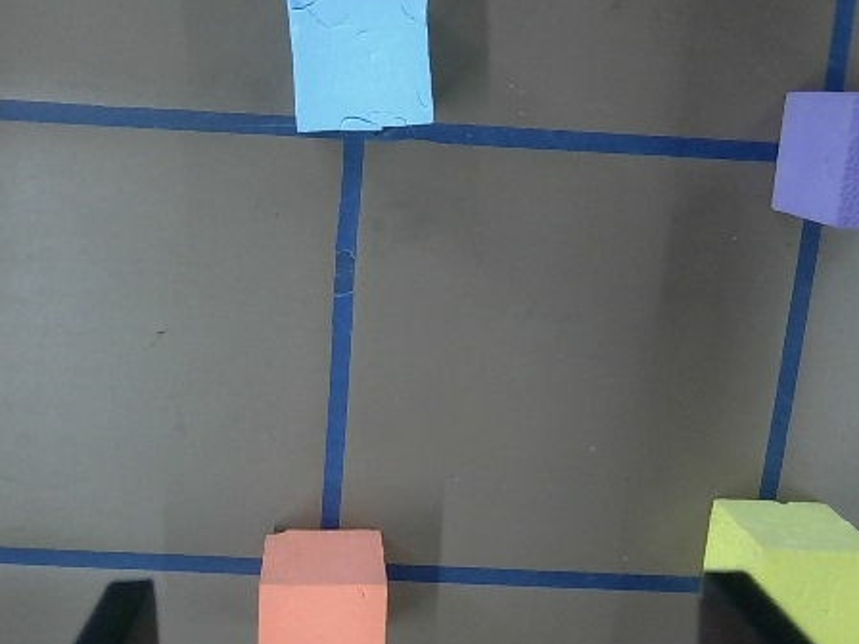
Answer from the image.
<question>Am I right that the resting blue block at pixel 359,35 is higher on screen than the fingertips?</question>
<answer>Yes.</answer>
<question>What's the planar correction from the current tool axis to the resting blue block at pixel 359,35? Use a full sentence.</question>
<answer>Lining up the fingers on the resting blue block at pixel 359,35 means moving them 0.012 metres left and 0.139 metres up.</answer>
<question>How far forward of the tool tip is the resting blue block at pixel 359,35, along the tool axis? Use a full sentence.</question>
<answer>Ignoring sideways offset, the resting blue block at pixel 359,35 is ahead of the fingertips along the gripper's pointing direction by 0.230 metres.</answer>
